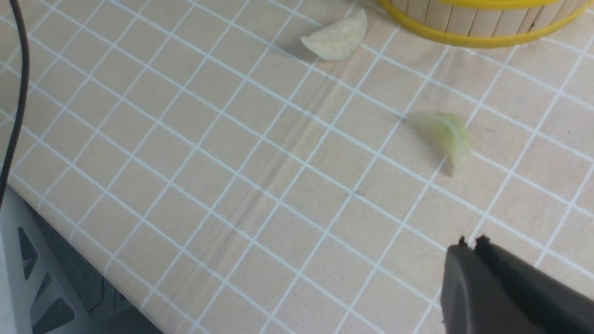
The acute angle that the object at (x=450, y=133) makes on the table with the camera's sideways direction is 56°.
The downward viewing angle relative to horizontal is 70°.
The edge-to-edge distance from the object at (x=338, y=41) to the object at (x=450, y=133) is 3.0 inches.
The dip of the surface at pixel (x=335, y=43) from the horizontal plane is 32°.
